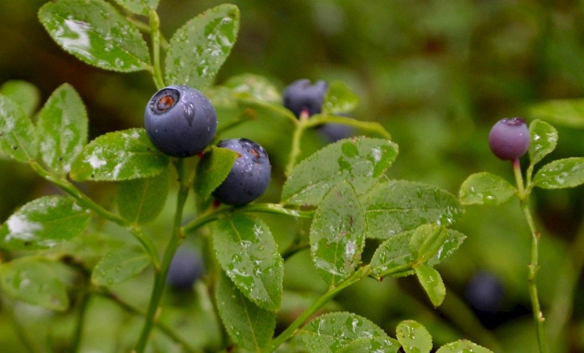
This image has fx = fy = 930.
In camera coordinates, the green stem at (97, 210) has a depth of 11 centimeters.
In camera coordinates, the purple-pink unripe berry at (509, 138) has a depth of 12 centimeters.
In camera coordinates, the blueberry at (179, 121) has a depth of 10 centimeters.
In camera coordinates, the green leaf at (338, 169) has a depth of 11 centimeters.
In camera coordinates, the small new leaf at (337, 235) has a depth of 10 centimeters.
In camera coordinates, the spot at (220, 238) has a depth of 11 centimeters.
